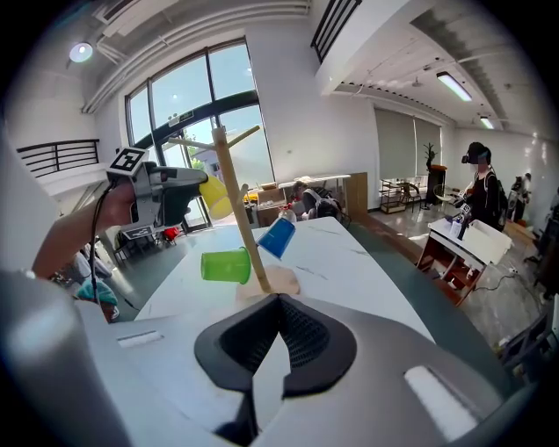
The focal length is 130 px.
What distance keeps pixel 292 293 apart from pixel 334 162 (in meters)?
2.85

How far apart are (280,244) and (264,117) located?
9.321ft

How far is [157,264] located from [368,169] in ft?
15.85

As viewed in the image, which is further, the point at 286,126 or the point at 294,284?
the point at 286,126

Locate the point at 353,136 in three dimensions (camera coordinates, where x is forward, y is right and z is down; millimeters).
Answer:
(2277, 1527, -1808)

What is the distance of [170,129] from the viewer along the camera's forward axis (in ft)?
6.99

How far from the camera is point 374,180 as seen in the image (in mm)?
2629

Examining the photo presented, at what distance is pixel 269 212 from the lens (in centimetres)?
204.7

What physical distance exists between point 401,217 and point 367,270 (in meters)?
3.25

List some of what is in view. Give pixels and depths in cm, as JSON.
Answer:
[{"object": "tree", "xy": [233, 205], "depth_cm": 21.6}]

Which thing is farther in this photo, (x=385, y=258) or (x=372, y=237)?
(x=372, y=237)

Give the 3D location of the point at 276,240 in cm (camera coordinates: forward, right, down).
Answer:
(26.4, -0.6, 3.4)

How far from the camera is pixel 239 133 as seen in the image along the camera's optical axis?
244.4 cm

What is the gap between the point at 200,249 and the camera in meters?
0.56

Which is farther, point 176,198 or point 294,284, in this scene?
point 294,284

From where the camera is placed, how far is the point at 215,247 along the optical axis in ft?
1.83

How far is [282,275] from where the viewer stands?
0.33 meters

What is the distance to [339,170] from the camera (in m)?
2.56
